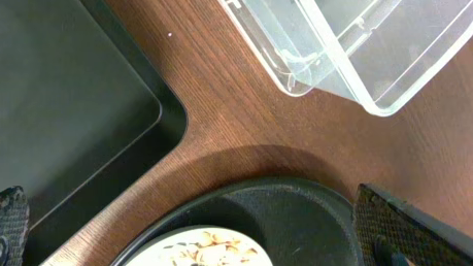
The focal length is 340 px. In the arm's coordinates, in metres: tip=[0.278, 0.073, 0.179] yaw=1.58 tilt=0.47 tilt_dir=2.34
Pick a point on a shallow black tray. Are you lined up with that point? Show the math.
Shallow black tray: pixel (20, 98)
Spot straight below the gripper: (110, 96)
Offset right in the picture ≈ -0.066 m
Offset up in the picture ≈ 0.002 m
Picture right, in the arm's axes = (cos(yaw), sin(yaw)) = (cos(1.58), sin(1.58)) = (-0.009, 1.000)
Picture up, in the arm's axes = (-sin(yaw), cos(yaw)) = (-1.000, -0.009)
Move = offset right × picture right + offset up × picture up = -0.066 × (-0.009, 1.000) + 0.002 × (-1.000, -0.009) = (-0.001, -0.066) m
New position = tip + move = (0.278, 0.073) + (-0.001, -0.066) = (0.277, 0.007) m
Distance to move = √((-0.001)² + (-0.066)²) = 0.066 m
Lined up (within 0.02 m)? 0.066 ≥ 0.02, so no
